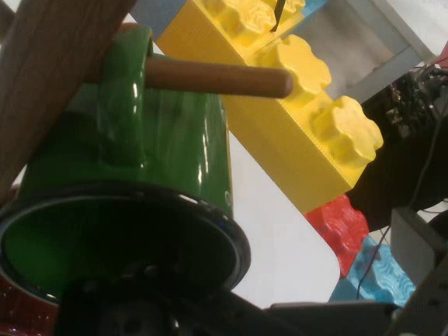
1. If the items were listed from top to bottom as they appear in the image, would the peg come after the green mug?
No.
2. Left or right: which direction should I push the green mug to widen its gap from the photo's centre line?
Left.
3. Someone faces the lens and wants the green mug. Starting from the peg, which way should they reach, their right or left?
Right.
